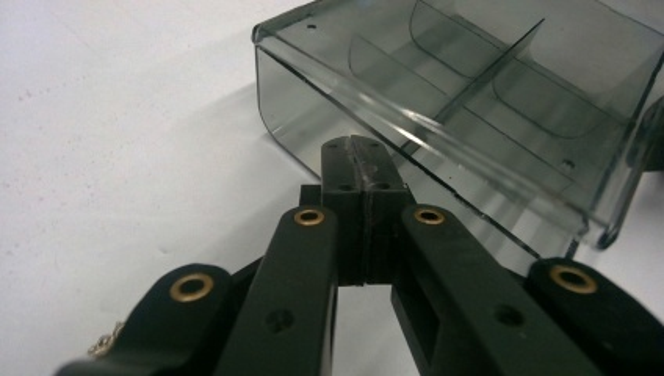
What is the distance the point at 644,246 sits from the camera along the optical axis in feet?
0.519

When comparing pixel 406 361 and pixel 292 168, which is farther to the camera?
pixel 292 168

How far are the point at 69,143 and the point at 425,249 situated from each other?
5.69 inches

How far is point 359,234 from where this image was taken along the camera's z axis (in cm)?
8.6

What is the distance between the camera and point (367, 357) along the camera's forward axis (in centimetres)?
11.2

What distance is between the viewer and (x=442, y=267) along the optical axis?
0.062 metres

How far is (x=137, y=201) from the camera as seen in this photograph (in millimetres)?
127

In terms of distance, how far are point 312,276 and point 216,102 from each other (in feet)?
0.410

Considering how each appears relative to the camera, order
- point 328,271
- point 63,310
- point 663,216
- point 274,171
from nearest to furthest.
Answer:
point 328,271
point 63,310
point 274,171
point 663,216

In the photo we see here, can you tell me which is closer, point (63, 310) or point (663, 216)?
point (63, 310)

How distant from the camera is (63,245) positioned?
0.375 feet

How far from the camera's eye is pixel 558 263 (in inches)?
2.57

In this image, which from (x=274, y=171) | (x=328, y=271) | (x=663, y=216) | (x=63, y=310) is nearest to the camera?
(x=328, y=271)

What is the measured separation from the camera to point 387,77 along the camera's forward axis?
191 mm

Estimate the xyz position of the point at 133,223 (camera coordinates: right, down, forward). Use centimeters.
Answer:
(-7.1, 1.3, 12.2)

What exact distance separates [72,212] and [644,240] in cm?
24.6

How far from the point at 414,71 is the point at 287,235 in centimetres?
16.0

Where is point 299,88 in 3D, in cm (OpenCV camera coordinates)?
(-1.1, -3.4, 11.8)

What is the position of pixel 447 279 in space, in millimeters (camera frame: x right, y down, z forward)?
(20, 16, 59)

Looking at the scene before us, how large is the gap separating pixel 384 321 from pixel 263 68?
0.333 feet

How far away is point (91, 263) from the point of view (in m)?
0.113

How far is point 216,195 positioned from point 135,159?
0.122ft

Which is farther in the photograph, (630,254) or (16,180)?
(630,254)
